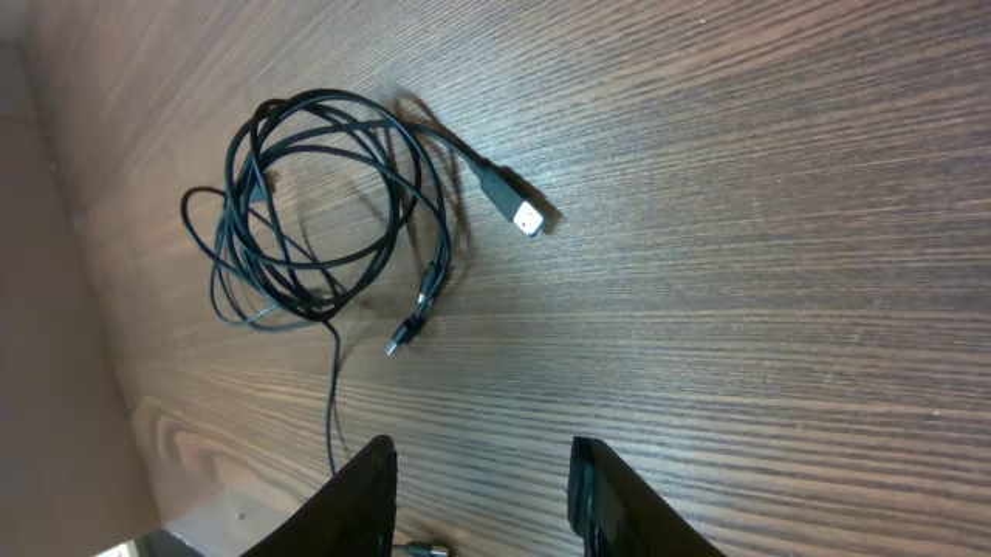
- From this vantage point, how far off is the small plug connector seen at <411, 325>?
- 29.6 centimetres
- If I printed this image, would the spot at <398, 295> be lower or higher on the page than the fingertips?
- Higher
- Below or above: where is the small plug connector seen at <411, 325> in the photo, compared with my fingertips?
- Above
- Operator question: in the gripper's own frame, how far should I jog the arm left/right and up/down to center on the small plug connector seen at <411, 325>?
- Left 4.8 centimetres, then down 7.8 centimetres
